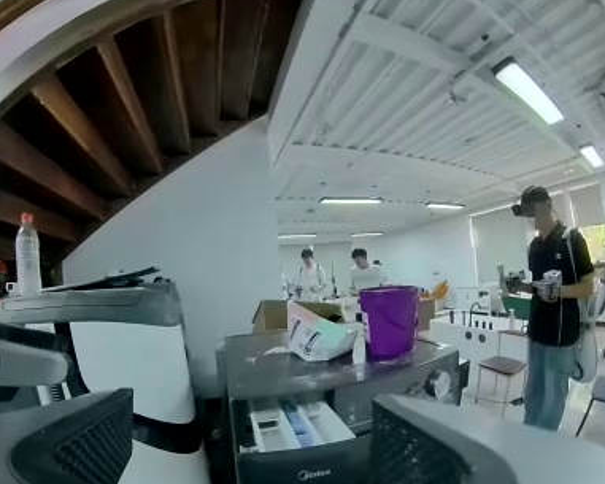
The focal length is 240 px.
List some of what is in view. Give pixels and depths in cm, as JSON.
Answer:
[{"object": "drawer", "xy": [296, 427], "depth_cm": 35.5}]

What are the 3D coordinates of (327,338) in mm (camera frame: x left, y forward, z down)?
(-69, 570, 237)

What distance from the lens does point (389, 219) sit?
5.08 m

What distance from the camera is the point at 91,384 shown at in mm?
332

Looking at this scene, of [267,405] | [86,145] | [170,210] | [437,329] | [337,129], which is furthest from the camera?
[437,329]

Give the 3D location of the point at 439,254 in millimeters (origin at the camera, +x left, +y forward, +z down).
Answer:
(-3078, 5276, 214)

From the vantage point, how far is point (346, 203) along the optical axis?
4387 mm

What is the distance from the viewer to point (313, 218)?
4749 mm

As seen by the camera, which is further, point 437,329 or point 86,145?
point 437,329

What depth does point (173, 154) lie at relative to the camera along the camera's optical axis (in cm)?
166.1

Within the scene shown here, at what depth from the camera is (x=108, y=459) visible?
40 mm

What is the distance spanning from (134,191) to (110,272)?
640mm

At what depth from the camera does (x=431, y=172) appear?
3761 mm

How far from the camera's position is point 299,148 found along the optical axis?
2.86m

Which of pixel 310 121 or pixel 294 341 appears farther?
pixel 310 121

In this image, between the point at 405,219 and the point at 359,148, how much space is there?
262.1 centimetres

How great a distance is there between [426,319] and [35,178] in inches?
196.32

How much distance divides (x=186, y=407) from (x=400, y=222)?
17.459ft
